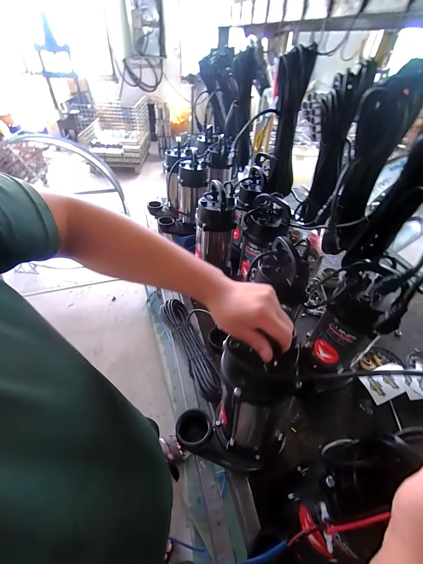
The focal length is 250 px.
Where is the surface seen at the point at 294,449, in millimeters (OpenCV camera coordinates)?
(200, 402, 591)

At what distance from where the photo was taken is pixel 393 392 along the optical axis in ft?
2.127

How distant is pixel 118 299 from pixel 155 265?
1.636m

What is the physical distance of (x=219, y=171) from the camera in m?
1.128

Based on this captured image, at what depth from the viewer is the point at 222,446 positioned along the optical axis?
1.619 ft

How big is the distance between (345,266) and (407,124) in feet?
0.898

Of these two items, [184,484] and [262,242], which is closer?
[262,242]

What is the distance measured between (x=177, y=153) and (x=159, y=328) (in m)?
1.118

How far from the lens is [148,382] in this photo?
140.9cm

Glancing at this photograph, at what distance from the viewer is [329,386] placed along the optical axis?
0.618 metres

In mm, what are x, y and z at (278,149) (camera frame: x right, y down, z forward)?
(189, -377, 697)

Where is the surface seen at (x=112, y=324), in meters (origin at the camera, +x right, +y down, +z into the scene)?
(-0.703, 0.299, 1.743)

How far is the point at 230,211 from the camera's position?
70.6 centimetres

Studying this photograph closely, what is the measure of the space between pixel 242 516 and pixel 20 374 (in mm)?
559

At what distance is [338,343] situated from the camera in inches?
21.58

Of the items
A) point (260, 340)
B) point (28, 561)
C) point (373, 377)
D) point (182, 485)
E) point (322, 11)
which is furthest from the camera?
point (182, 485)

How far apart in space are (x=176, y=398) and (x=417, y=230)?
4.279 feet

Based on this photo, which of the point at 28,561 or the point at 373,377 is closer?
the point at 28,561

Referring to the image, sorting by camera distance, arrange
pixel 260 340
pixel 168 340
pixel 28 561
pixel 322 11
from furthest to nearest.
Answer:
pixel 168 340 → pixel 322 11 → pixel 260 340 → pixel 28 561

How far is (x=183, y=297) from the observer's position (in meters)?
0.898

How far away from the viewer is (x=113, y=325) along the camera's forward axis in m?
1.731

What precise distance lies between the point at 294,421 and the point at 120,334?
1.325m

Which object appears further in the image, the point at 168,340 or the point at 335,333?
the point at 168,340
